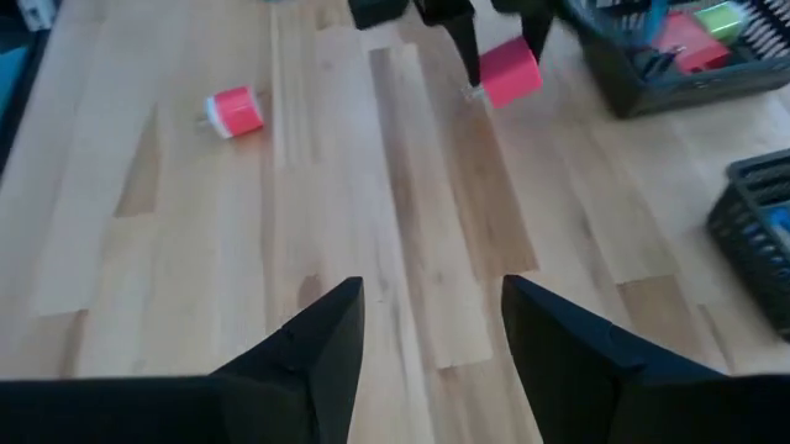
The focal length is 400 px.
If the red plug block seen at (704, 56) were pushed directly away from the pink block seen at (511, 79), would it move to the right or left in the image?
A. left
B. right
B.
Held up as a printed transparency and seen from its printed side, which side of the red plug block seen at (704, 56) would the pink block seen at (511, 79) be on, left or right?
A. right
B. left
B.
